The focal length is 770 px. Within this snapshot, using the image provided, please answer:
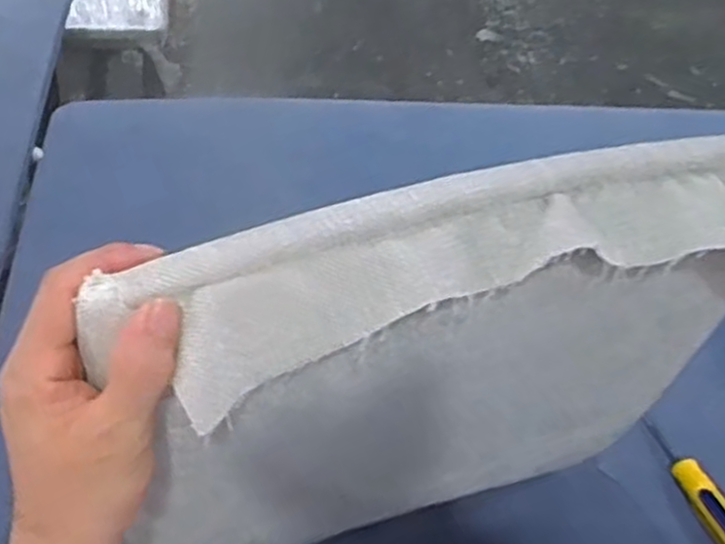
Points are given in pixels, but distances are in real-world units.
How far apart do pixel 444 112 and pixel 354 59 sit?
1.40m

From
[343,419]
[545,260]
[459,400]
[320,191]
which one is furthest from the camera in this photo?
[320,191]

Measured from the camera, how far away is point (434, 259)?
14.94 inches

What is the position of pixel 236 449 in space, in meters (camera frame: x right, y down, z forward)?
(-0.070, 0.098, 0.423)

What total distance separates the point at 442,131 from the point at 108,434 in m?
0.88

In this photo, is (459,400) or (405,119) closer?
(459,400)

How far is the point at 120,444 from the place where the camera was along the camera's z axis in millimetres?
317

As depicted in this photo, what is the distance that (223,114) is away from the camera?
3.385 ft

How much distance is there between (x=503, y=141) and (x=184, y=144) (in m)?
0.46

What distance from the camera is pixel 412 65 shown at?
7.842 feet

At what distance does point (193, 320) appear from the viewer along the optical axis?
1.075 ft

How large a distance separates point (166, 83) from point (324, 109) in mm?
545

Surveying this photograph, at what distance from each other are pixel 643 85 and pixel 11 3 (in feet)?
7.10

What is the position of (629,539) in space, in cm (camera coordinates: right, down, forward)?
(22.5, 22.9, 70.7)

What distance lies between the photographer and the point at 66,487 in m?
0.32

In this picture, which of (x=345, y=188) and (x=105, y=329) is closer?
(x=105, y=329)

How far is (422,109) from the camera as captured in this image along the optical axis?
1.12 metres

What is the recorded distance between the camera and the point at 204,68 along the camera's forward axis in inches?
104.66

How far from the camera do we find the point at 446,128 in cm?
112.7

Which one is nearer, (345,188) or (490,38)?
(345,188)

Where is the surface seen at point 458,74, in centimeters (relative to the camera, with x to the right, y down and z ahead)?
(29.5, -62.0, 244.6)

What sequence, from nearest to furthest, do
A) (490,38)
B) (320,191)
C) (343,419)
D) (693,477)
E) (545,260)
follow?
(545,260) → (343,419) → (693,477) → (320,191) → (490,38)

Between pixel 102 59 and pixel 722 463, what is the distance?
2.10 meters
